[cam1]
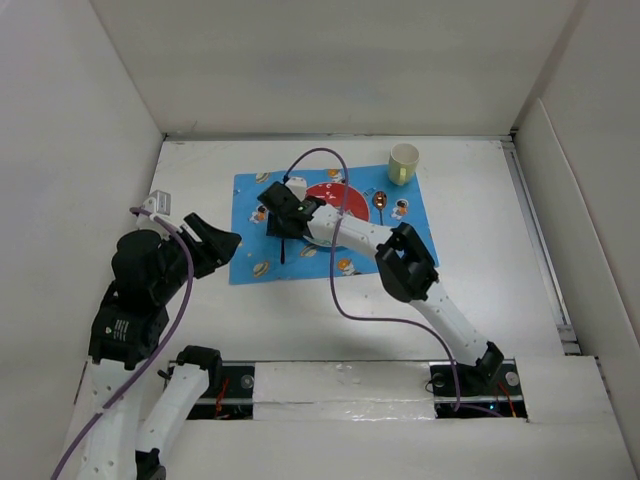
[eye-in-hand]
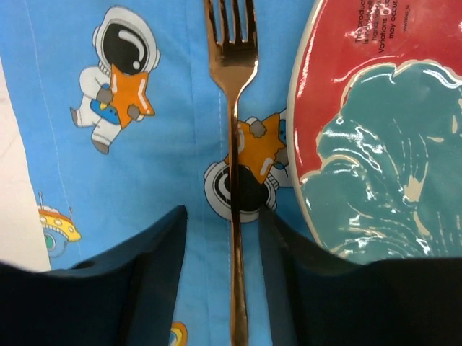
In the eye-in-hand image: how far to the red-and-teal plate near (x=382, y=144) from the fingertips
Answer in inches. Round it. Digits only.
3
